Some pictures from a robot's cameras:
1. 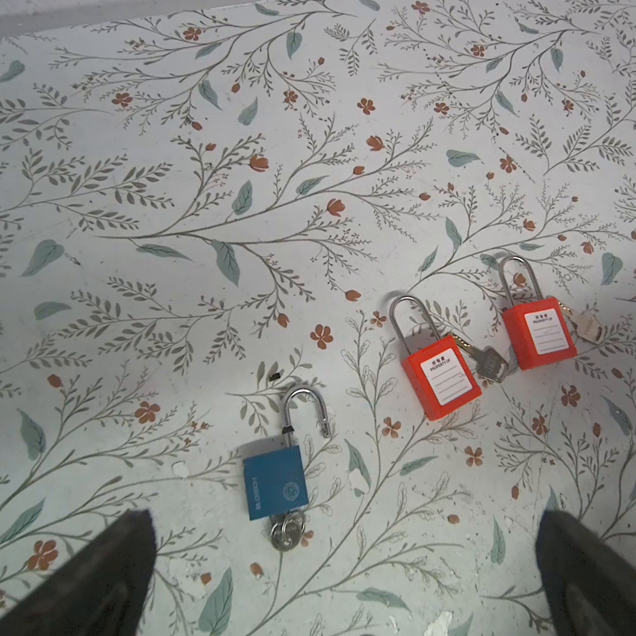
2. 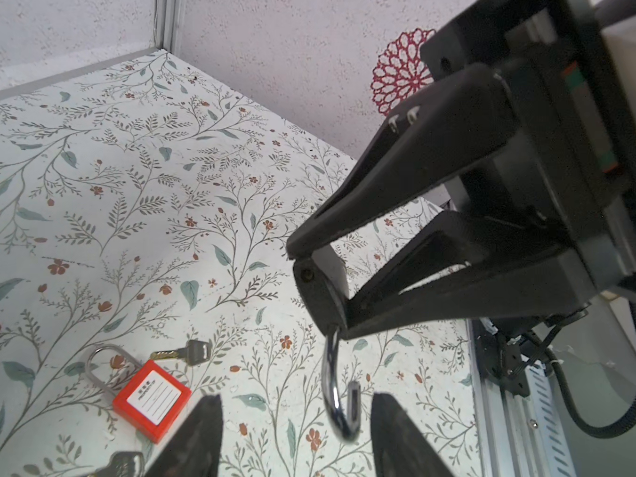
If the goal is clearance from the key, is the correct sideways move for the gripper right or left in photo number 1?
left
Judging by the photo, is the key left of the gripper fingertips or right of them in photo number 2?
left
